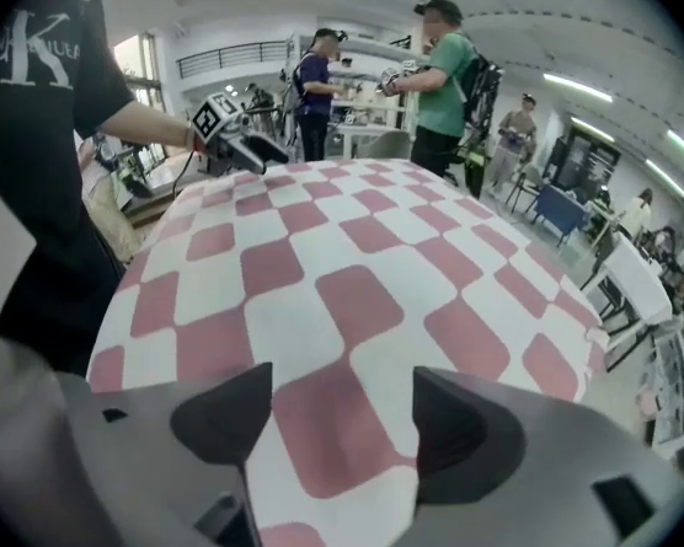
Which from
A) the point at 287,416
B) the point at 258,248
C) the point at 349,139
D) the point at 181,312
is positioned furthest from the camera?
the point at 349,139

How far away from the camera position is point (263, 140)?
12.86 inches

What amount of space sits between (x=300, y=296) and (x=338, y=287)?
0.134 feet

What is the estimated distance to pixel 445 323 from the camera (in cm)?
16.8

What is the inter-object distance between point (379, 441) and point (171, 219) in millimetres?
477

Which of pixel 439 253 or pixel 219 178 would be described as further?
pixel 219 178

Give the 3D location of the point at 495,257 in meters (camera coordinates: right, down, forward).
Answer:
(0.237, -0.025, 0.239)

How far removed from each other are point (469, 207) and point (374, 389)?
0.409m

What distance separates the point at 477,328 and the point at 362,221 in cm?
21.1

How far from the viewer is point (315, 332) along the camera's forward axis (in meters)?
0.159

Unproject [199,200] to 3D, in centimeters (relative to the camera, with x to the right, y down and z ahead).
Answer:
(-31.9, -16.4, 33.9)

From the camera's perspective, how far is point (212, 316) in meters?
0.161

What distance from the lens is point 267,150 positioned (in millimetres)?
339

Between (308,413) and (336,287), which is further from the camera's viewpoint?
(336,287)

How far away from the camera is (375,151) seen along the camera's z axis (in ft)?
4.437

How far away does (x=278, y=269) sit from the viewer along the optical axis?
207mm

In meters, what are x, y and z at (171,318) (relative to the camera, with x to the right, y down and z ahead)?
(-0.183, 0.049, 0.153)

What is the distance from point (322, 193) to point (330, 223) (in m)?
0.111

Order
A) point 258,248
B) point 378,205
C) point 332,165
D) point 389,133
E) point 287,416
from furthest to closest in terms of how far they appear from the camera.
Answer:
point 389,133
point 332,165
point 378,205
point 258,248
point 287,416

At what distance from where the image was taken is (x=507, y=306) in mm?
180

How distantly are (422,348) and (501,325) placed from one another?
0.347 feet

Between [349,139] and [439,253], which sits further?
[349,139]

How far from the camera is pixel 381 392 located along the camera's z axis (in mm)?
126
